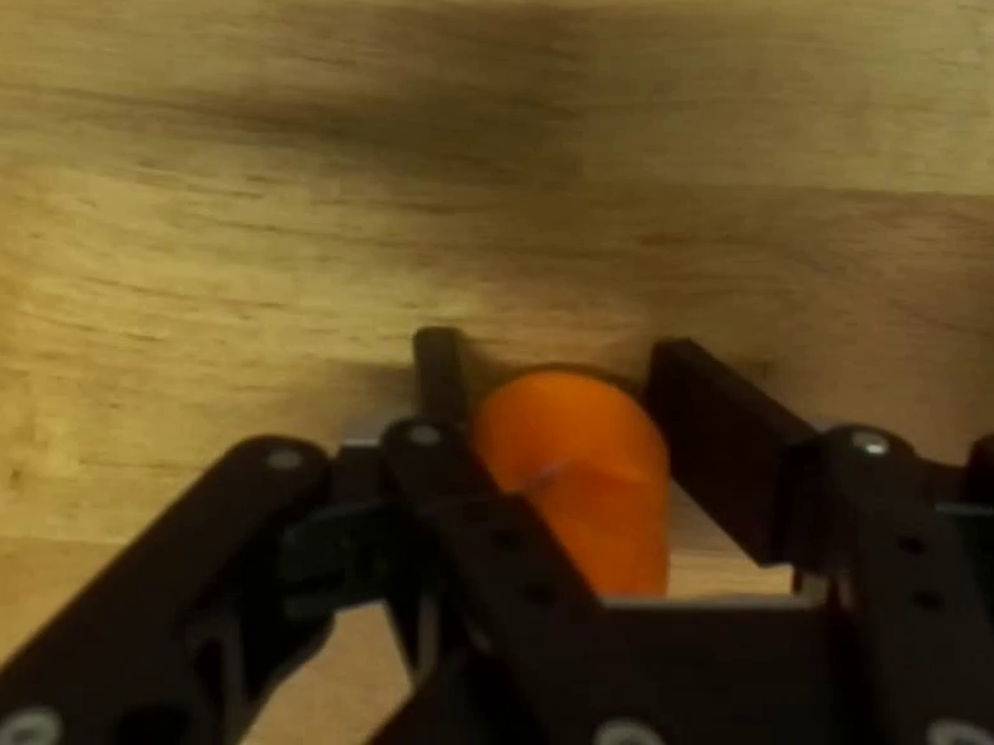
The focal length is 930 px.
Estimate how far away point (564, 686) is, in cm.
7.4
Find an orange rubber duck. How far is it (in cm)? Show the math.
Position in the image: (572, 441)
Opposite edges: (510, 381), (669, 555)
Span in the image = √((669 − 510)² + (555 − 381)²) = 236 px
True span ≈ 3.7 cm
Distance = focal length × true span ÷ span in the image = 930 × 3.7 ÷ 236 = 14.6 cm
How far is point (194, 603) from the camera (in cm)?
9.2
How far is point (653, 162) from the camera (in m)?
0.157
